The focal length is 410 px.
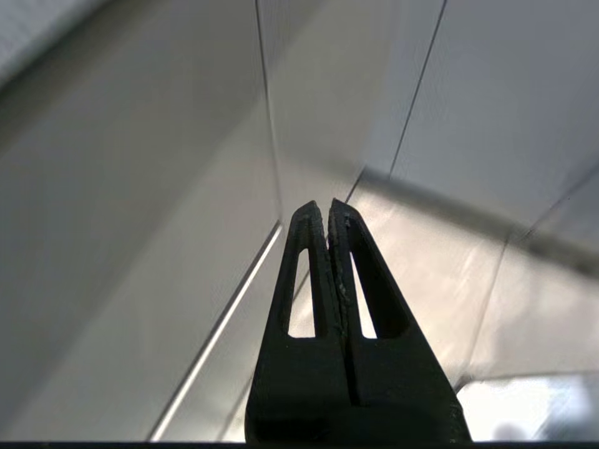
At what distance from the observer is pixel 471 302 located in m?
0.90

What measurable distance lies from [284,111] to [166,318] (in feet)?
0.71

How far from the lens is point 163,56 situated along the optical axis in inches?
8.38

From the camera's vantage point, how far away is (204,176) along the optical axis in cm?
30.0

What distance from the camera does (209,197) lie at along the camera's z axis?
0.32m

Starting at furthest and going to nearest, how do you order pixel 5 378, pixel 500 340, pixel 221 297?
pixel 500 340 > pixel 221 297 > pixel 5 378

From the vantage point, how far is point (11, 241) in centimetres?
17.4

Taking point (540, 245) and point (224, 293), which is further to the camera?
point (540, 245)

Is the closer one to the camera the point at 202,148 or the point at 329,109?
the point at 202,148

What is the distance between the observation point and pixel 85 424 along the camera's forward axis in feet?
0.95

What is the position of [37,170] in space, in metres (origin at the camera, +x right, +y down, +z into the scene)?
(-0.114, -0.023, 0.171)

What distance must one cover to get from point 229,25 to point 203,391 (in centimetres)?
44.1

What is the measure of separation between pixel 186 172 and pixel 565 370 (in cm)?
92.0

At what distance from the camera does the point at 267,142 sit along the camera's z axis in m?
0.38

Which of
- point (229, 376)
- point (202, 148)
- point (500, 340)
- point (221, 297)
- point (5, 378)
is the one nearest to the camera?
point (5, 378)

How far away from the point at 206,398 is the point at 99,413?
0.26m

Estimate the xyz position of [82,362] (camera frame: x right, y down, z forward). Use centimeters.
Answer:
(-14.1, 8.9, 25.4)

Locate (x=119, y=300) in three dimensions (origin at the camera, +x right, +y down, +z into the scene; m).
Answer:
(-0.121, 0.050, 0.264)

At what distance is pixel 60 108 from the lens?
17.0cm

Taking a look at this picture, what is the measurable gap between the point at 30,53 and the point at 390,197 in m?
0.91

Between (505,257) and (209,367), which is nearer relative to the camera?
(209,367)

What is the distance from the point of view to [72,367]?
0.25 meters

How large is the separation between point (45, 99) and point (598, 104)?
27.40 inches
